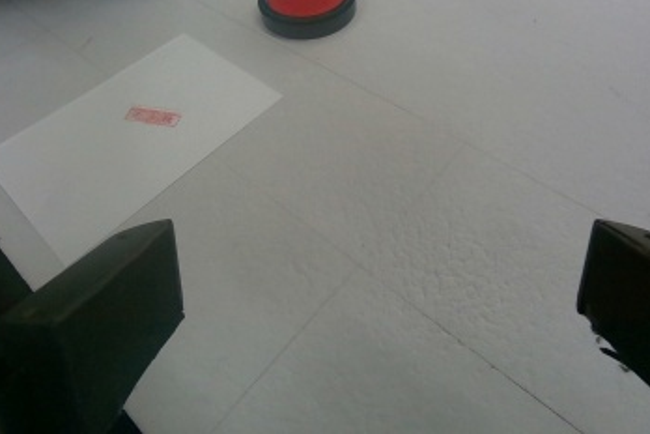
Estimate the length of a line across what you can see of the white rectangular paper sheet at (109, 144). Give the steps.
True size ≈ 14.7 cm
Edges: (23, 213), (219, 57)
Size in the image = √((219 − 23)² + (213 − 57)²) = 251 px
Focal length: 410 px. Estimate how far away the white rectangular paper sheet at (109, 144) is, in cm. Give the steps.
Depth = focal length × true size / size in the image = 410 × 14.7 / 251 = 24.0 cm
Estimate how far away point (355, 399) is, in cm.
15.8
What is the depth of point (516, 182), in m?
0.205
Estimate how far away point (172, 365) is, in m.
0.169
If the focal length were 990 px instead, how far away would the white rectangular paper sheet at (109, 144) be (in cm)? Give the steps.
Depth = focal length × true size / size in the image = 990 × 14.7 / 251 = 58.0 cm
